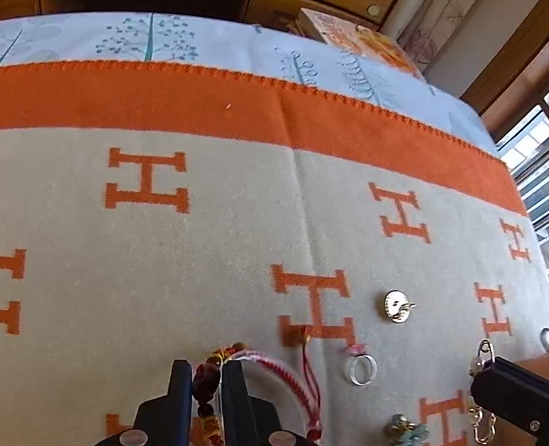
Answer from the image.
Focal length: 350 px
### I want to know how far pixel column 103, row 120 is from the camera.
(a) 20 cm
(b) 12 cm
(c) 51 cm
(d) 32 cm
a

### If I'm looking through this camera, how far away is pixel column 116, row 26?
(a) 3 cm
(b) 26 cm
(c) 7 cm
(d) 13 cm
b

### Compute the depth of pixel column 347, row 139 in camera coordinates.
(a) 27 cm
(b) 38 cm
a

### Please estimate how far pixel column 116, row 26 lies from pixel column 436, row 364.
(a) 37 cm
(b) 68 cm
a

